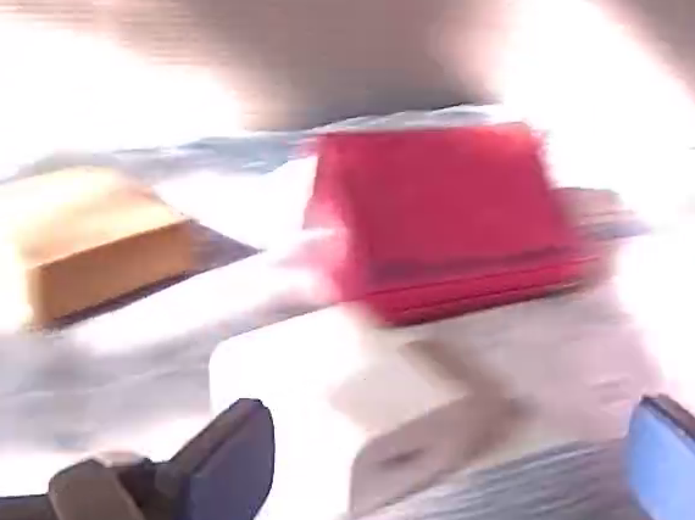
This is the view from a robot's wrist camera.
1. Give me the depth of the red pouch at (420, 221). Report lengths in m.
Roughly 0.309m.
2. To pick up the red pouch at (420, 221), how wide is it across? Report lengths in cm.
Roughly 9.6cm.
